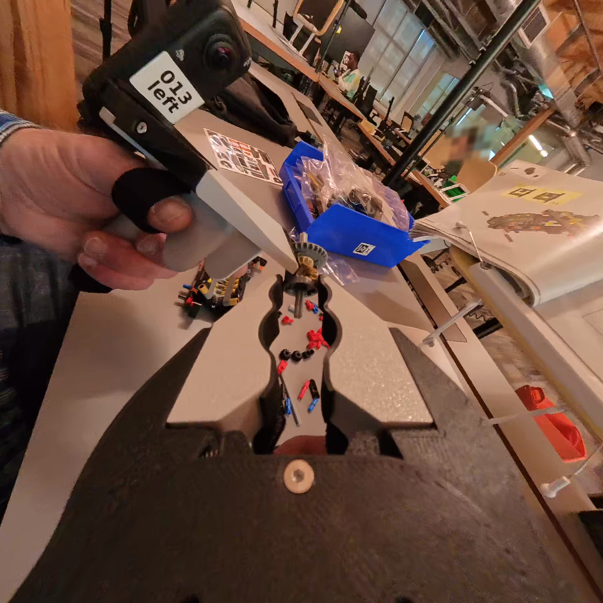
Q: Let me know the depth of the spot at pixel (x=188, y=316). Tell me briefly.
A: The camera is 0.265 meters from the spot at pixel (x=188, y=316).
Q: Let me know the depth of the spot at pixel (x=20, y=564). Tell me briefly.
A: The camera is 0.134 meters from the spot at pixel (x=20, y=564).
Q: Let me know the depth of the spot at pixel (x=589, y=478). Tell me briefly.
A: The camera is 2.048 meters from the spot at pixel (x=589, y=478).
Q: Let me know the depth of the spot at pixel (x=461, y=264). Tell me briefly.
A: The camera is 0.347 meters from the spot at pixel (x=461, y=264).
